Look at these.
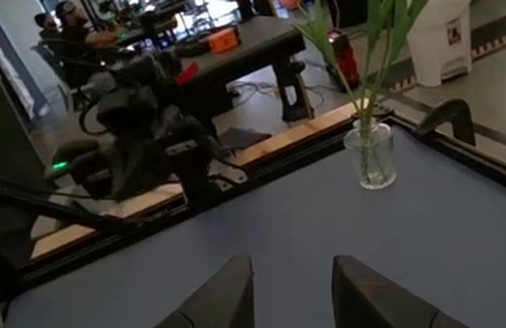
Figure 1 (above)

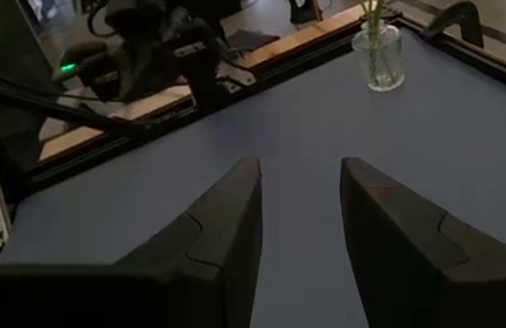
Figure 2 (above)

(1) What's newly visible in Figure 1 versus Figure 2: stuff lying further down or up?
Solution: Up.
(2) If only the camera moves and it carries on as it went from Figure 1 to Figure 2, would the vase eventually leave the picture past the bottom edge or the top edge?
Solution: The top edge.
